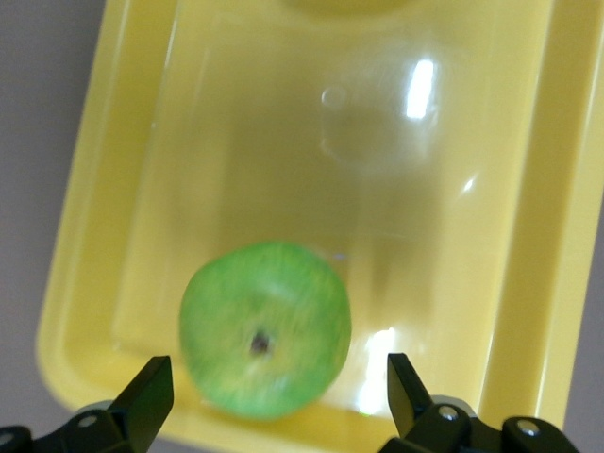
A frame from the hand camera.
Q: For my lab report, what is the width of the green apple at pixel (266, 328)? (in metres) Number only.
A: 0.071
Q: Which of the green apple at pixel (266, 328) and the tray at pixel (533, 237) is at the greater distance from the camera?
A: tray
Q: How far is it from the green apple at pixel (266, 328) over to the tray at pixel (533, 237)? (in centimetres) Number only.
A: 14.2
